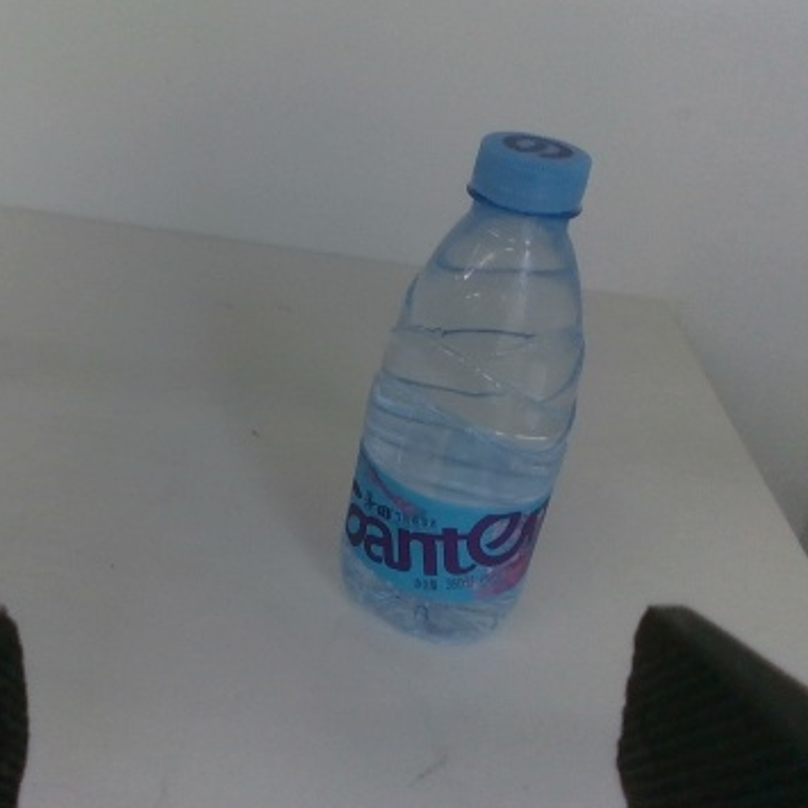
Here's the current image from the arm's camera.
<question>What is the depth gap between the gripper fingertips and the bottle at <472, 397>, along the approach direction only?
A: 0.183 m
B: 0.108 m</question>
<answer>A: 0.183 m</answer>
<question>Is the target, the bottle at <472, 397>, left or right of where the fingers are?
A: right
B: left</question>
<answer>A: right</answer>
